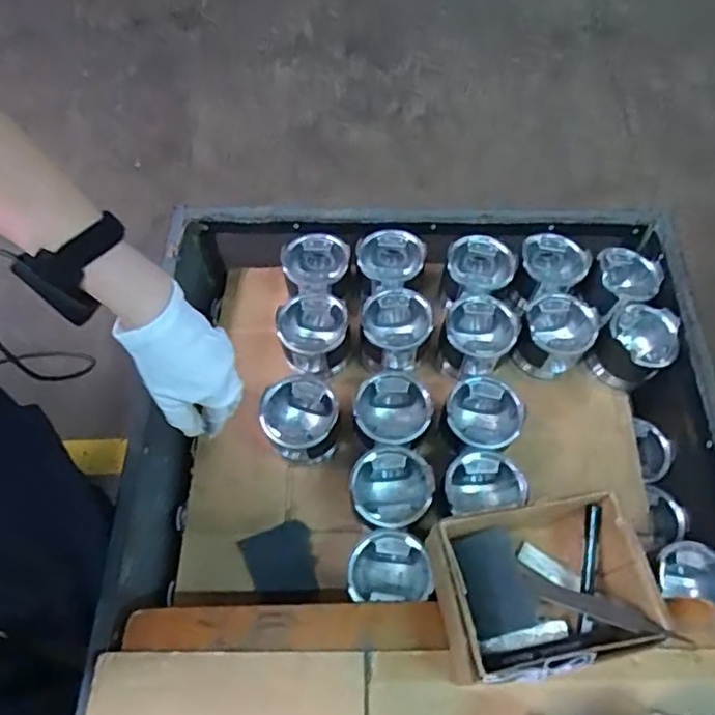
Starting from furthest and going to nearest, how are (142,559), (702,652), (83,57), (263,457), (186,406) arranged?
(83,57) > (263,457) > (142,559) > (702,652) > (186,406)

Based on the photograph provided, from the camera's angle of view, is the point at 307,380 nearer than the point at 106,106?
Yes

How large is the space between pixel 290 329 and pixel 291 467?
0.197 meters

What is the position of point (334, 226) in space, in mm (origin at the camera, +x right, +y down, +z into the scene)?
(-35, -194, 928)

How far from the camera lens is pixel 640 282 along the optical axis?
0.946 m

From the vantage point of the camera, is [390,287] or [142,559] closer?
[142,559]

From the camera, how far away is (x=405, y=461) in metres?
0.766

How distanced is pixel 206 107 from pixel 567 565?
1654 millimetres

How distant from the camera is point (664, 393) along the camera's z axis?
44.95 inches

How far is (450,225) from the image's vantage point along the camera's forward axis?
95.3 cm

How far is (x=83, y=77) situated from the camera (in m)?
2.069

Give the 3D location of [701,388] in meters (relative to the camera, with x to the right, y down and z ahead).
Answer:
(0.450, 0.040, 0.822)

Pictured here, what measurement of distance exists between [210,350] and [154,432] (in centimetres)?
31.7

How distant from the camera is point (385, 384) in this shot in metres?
0.815

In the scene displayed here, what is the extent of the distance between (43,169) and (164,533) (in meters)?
0.529

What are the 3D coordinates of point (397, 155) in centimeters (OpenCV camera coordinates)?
(12.4, -62.5, 194.2)

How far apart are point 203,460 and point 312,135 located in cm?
143.0

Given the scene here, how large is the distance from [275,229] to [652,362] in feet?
1.848

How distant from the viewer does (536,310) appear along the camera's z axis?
881mm

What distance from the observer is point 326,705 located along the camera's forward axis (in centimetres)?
63.1

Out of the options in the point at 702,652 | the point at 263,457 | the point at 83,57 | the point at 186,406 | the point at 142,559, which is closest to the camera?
the point at 186,406

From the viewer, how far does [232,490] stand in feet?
2.766

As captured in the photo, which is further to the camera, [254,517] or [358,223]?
[358,223]
